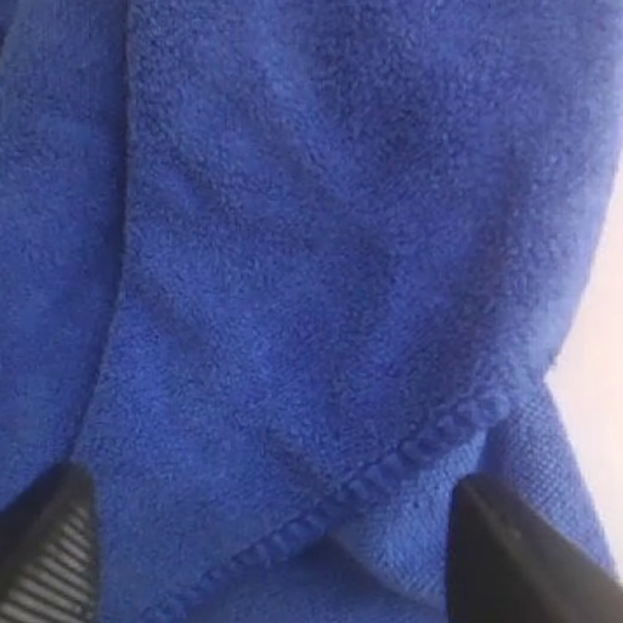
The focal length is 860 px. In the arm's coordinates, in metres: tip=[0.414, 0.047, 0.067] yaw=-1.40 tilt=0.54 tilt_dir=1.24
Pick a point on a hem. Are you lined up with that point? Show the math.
Hem: at (414, 458)
Where the gripper would land: (372, 465)
Gap right in the image ≈ 0.008 m
Gap up in the image ≈ 0.003 m
Image right, in the arm's axes = (cos(yaw), sin(yaw)) = (cos(-1.40), sin(-1.40)) = (0.170, -0.985)
Image up, in the arm's axes = (-sin(yaw), cos(yaw)) = (0.985, 0.170)
Move = gap right × image right + gap up × image up = 0.008 × (0.170, -0.985) + 0.003 × (0.985, 0.170) = (0.004, -0.007) m
New position = tip + move = (0.414, 0.047) + (0.004, -0.007) = (0.418, 0.040) m
Distance to move = √(0.004² + (-0.007)²) = 0.008 m
Lined up (within 0.02 m)? 0.008 < 0.02, so yes
